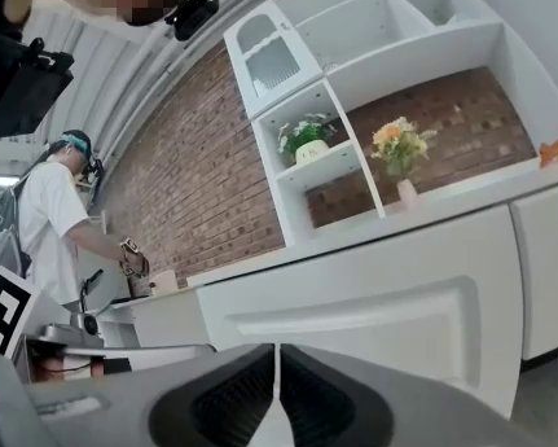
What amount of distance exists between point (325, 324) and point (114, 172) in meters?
3.120

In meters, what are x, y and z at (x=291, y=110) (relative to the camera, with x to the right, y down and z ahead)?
(0.046, -0.400, 0.651)

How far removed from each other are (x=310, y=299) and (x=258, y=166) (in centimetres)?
95.4

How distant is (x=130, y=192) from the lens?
6.031 feet

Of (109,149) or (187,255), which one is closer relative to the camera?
(187,255)

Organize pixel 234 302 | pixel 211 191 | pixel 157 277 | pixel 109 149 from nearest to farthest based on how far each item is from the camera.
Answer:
1. pixel 234 302
2. pixel 157 277
3. pixel 211 191
4. pixel 109 149

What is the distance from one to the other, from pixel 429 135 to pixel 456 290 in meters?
0.620

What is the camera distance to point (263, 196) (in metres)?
1.019

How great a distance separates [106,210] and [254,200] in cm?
265.9

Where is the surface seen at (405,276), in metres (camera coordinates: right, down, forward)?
(0.104, 0.042, 0.140)

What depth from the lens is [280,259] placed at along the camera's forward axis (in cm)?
19.7

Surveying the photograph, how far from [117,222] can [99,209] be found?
3.442 feet

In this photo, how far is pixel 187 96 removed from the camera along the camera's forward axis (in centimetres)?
140.8

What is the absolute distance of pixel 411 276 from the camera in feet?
0.453

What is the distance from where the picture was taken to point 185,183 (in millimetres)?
1338

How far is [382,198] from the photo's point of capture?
0.721 meters

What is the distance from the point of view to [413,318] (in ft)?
0.443

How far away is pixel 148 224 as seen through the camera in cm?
160.9

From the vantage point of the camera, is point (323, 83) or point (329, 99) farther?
point (329, 99)

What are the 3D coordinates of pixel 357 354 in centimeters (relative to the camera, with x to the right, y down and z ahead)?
(7.8, 12.6, 15.8)

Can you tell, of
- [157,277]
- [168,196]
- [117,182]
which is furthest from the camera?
[117,182]

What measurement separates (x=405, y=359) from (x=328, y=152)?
518 mm

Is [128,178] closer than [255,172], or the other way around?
[255,172]
